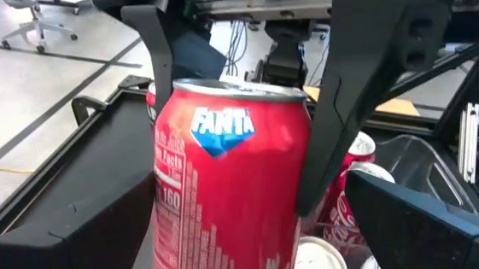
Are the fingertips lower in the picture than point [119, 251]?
no
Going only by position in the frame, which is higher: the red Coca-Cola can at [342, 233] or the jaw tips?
the jaw tips
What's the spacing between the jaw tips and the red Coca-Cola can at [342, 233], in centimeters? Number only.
28.0
